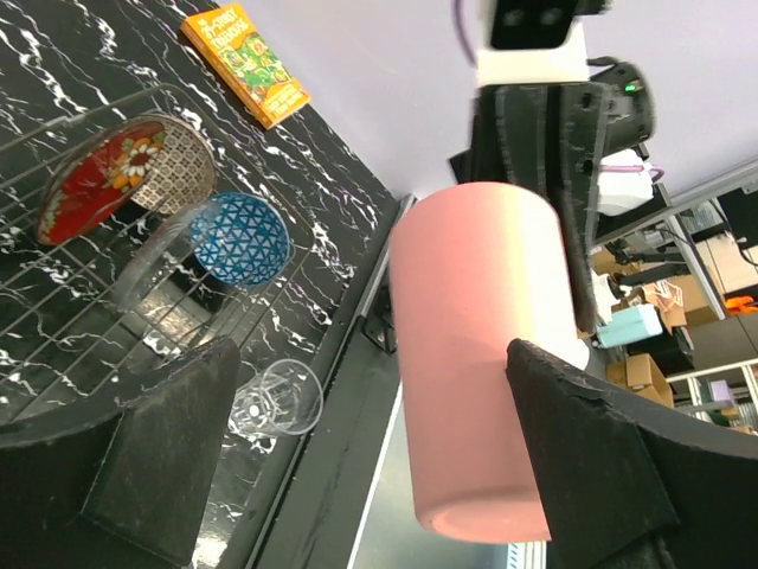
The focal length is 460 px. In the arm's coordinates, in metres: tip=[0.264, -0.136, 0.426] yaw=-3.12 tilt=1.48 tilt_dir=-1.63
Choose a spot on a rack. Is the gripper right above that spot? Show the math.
Rack: at (66, 338)
Where the gripper would land: (58, 498)
Error right in the image ~ -0.043 m
Error up in the image ~ 0.140 m
Image right, in the arm's axes = (cos(yaw), sin(yaw)) = (cos(-3.12), sin(-3.12)) = (-1.000, -0.022)
Image up, in the arm's axes = (-sin(yaw), cos(yaw)) = (0.022, -1.000)
Move = error right * image right + error up * image up = -0.043 * (-1.000, -0.022) + 0.140 * (0.022, -1.000) = (0.046, -0.139) m
New position = tip + move = (0.264, -0.136) + (0.046, -0.139) = (0.310, -0.275) m
Length of the move = sqrt(0.046**2 + (-0.139)**2) = 0.146 m
Lined up (within 0.02 m)? 0.146 >= 0.02, so no
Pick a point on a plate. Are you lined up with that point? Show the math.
Plate: at (243, 243)
Where the gripper would land: (58, 498)
Error right in the image ~ 0.082 m
Error up in the image ~ 0.283 m
Image right, in the arm's axes = (cos(yaw), sin(yaw)) = (cos(-3.12), sin(-3.12)) = (-1.000, -0.022)
Image up, in the arm's axes = (-sin(yaw), cos(yaw)) = (0.022, -1.000)
Move = error right * image right + error up * image up = 0.082 * (-1.000, -0.022) + 0.283 * (0.022, -1.000) = (-0.076, -0.285) m
New position = tip + move = (0.264, -0.136) + (-0.076, -0.285) = (0.188, -0.421) m
Length of the move = sqrt((-0.076)**2 + (-0.285)**2) = 0.295 m
Lined up (within 0.02 m)? 0.295 >= 0.02, so no
